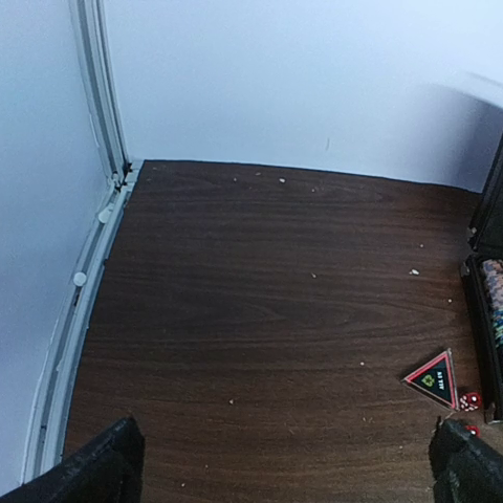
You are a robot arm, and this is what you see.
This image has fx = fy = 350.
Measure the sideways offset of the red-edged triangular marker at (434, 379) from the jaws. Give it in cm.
15.0 to the right
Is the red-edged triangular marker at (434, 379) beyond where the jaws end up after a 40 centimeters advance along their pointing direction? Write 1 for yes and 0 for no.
0
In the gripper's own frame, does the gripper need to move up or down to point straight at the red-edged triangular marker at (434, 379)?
down
